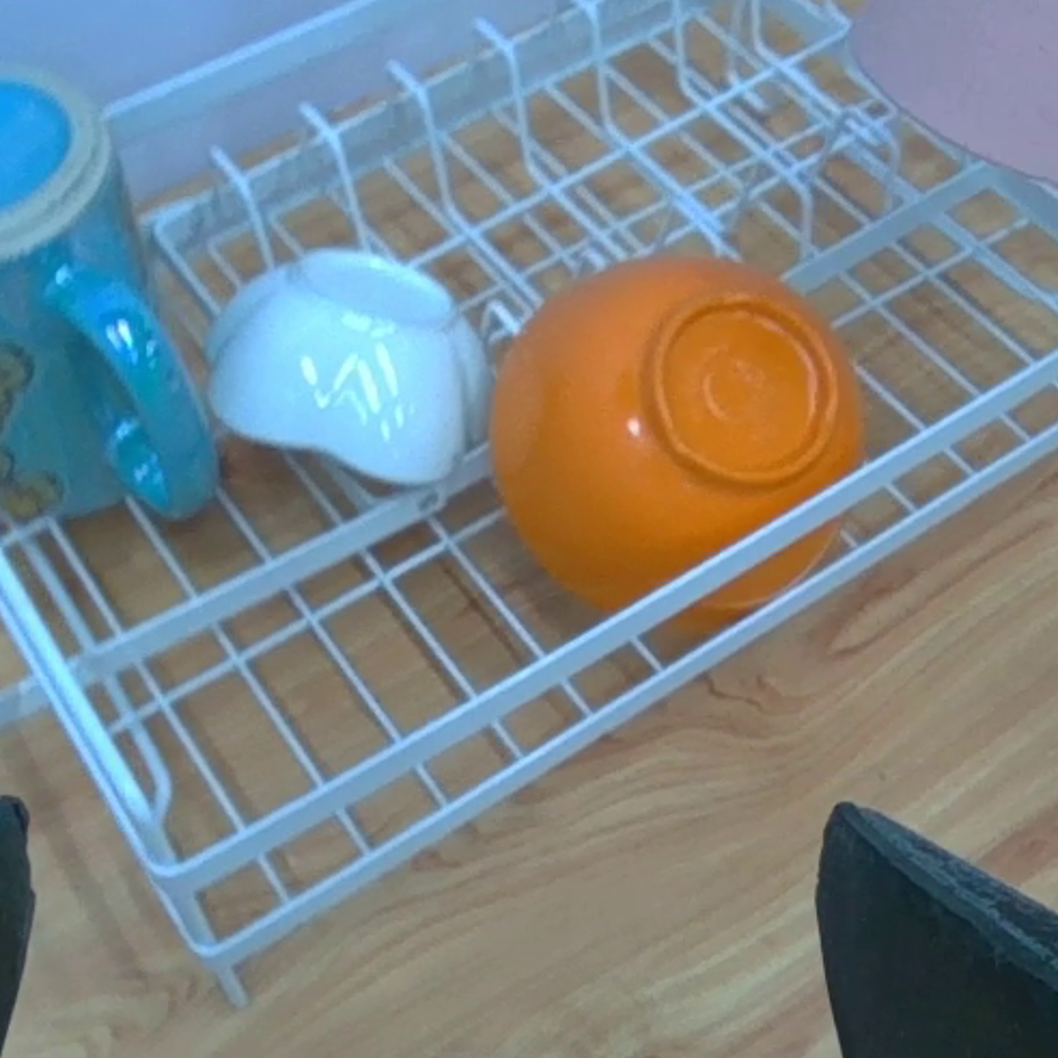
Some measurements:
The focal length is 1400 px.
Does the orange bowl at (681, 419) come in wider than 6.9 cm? yep
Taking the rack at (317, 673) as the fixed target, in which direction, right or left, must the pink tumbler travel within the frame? left
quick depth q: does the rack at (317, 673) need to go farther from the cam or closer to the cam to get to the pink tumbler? closer
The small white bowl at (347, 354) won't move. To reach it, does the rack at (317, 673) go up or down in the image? up
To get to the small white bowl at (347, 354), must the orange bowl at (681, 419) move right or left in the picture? left
